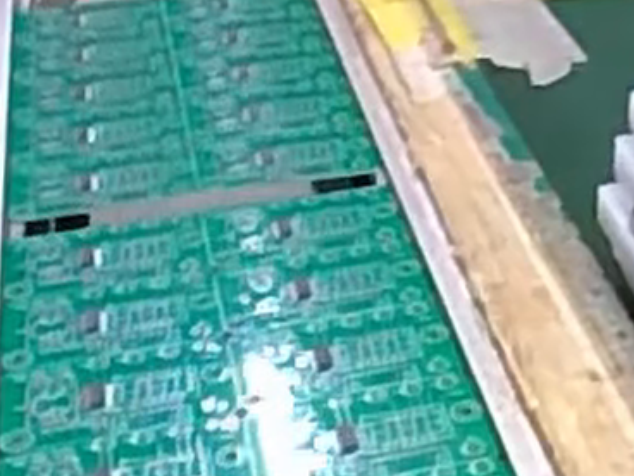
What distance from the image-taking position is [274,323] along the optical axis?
407 mm

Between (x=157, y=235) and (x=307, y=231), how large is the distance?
1.90 inches

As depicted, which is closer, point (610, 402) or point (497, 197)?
point (610, 402)

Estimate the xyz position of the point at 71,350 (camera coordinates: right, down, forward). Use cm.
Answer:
(-7.0, 3.3, 40.7)

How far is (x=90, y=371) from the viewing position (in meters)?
0.397

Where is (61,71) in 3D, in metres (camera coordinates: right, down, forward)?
(-0.103, -0.067, 0.583)

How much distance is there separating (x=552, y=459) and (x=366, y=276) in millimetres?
113

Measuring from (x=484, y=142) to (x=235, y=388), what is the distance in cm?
14.3

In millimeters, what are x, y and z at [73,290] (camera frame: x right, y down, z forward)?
(-74, 16, 431)

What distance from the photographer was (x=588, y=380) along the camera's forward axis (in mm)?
351

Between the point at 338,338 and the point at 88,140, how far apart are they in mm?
168

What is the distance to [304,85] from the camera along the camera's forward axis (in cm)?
54.8

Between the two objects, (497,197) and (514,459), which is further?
(497,197)

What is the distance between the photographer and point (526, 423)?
1.131 ft

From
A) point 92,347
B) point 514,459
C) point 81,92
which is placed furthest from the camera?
point 81,92

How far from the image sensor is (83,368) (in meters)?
0.399

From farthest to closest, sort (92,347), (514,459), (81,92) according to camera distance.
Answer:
(81,92) > (92,347) > (514,459)

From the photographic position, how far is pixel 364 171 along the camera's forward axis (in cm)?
48.2

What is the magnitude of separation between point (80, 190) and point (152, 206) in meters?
0.032

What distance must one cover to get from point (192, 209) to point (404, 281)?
0.088 m

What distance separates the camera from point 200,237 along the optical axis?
453 mm

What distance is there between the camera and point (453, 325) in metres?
0.393
